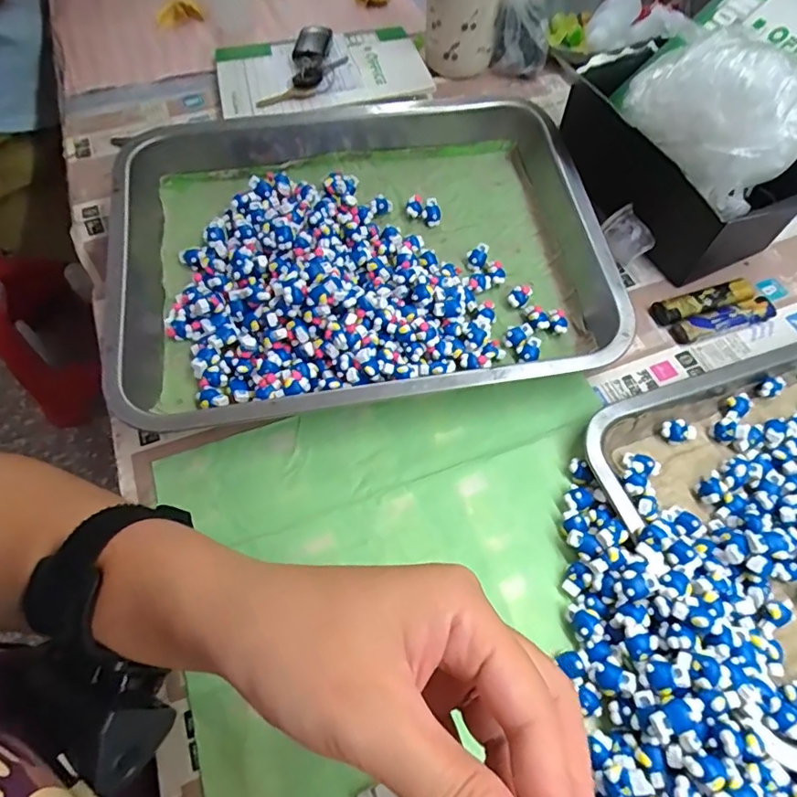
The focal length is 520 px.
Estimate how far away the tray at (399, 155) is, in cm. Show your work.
Edge pixels: (100, 340), (621, 276)
Actual span ≈ 40.7 cm
Apparent span = √((621 - 100)² + (340 - 276)²) = 525 px
Depth = focal length × actual span / apparent span = 520 × 40.7 / 525 = 40.3 cm
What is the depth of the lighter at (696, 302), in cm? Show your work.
Edge pixels: (652, 317), (753, 286)
Actual span ≈ 8.3 cm
Apparent span = √((753 - 652)² + (317 - 286)²) = 106 px
Depth = focal length × actual span / apparent span = 520 × 8.3 / 106 = 40.7 cm
